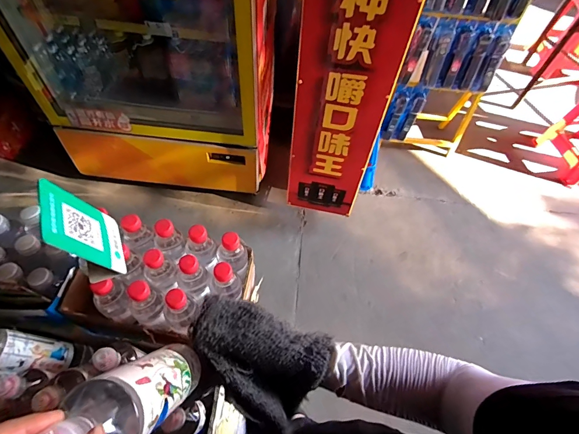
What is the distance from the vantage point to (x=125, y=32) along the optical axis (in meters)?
1.269

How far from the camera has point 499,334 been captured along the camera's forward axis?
5.346ft

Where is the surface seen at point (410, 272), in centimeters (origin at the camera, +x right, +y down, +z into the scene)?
(59.1, 27.2, 171.3)

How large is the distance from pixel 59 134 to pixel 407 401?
174.3cm

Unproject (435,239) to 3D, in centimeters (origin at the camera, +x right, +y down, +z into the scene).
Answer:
(70.7, 10.9, 170.1)

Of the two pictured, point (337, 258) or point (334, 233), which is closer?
point (337, 258)

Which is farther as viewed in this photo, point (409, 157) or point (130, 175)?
point (409, 157)

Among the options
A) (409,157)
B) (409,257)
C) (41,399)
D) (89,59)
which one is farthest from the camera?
(409,157)

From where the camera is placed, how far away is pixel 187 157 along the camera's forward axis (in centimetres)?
158.5

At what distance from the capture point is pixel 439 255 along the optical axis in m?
1.688

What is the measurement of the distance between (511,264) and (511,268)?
20 mm

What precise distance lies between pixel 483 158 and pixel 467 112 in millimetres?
315

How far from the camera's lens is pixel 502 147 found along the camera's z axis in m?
2.447

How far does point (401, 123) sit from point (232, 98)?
96.7 centimetres

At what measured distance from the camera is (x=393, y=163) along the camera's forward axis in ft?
6.691

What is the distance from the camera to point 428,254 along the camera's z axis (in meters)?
1.681

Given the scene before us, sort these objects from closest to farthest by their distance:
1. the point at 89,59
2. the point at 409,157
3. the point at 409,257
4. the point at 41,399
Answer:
the point at 41,399 → the point at 89,59 → the point at 409,257 → the point at 409,157

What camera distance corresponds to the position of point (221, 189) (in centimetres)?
175.5

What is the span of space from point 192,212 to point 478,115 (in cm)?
210.4

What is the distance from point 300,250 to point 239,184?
44.0cm

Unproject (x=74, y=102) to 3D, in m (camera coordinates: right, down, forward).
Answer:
(-0.893, -0.472, 1.429)

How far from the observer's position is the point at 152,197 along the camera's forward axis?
182.6 centimetres
